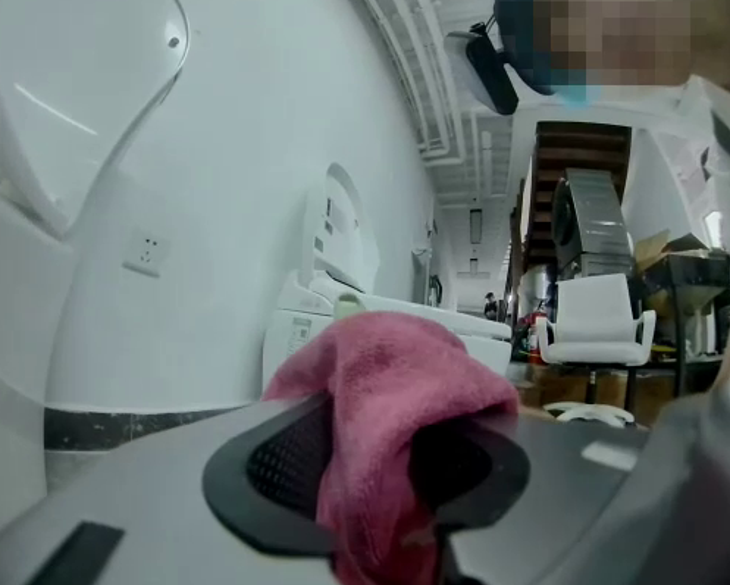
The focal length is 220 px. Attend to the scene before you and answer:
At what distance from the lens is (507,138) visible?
203.1 cm

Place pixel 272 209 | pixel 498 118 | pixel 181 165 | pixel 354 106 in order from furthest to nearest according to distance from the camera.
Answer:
pixel 498 118
pixel 354 106
pixel 272 209
pixel 181 165

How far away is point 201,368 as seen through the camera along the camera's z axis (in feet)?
1.596

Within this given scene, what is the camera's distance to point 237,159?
1.721 feet

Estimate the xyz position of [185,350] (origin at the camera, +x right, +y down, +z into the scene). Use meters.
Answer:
(-0.440, 0.149, 0.448)

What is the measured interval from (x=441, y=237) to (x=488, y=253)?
1.903m

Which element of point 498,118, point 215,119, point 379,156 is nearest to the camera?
point 215,119

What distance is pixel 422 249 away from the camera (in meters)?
2.128

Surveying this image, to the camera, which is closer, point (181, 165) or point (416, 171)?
point (181, 165)

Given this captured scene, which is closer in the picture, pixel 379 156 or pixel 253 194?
pixel 253 194

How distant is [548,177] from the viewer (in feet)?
6.903

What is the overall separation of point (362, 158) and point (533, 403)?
173.1 centimetres

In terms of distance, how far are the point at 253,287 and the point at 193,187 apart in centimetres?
32.6

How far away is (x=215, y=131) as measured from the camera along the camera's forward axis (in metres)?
0.446

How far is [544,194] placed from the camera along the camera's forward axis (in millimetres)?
2297

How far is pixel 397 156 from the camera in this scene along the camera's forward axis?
1712 mm

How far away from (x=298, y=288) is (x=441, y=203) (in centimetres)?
370.0

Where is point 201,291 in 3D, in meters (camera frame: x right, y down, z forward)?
(-0.413, 0.002, 0.484)

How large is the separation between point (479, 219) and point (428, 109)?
7.774 ft

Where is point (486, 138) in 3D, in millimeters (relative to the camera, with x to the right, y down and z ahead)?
(1441, -1770, 2074)

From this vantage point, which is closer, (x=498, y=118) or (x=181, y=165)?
(x=181, y=165)

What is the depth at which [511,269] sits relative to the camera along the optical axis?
131.81 inches

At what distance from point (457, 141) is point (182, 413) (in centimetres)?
310.3
